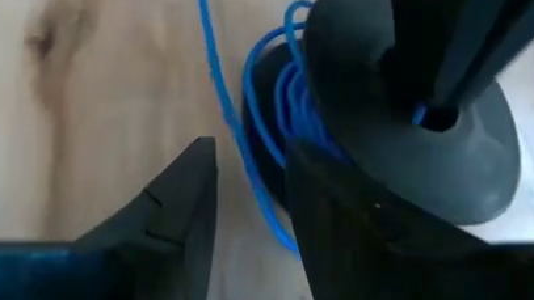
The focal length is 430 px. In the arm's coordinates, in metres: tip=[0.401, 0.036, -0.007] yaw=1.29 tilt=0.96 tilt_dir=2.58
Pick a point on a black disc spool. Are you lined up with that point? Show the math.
Black disc spool: pixel (444, 160)
Where the gripper would land if lowered vertically: (246, 165)
Error right in the image ≈ 0.037 m
Error up in the image ≈ -0.004 m
Image right, in the arm's axes = (cos(yaw), sin(yaw)) = (cos(1.29), sin(1.29)) = (0.277, 0.961)
Image up, in the arm's axes = (-sin(yaw), cos(yaw)) = (-0.961, 0.277)
Move = error right · image right + error up · image up = 0.037 · (0.277, 0.961) + (-0.004) · (-0.961, 0.277) = (0.014, 0.034) m
Goal = tip + move = (0.401, 0.036) + (0.014, 0.034) = (0.415, 0.070) m
Length of the move = √(0.014² + 0.034²) = 0.037 m
Lined up (within 0.02 m)? 0.037 ≥ 0.02, so no
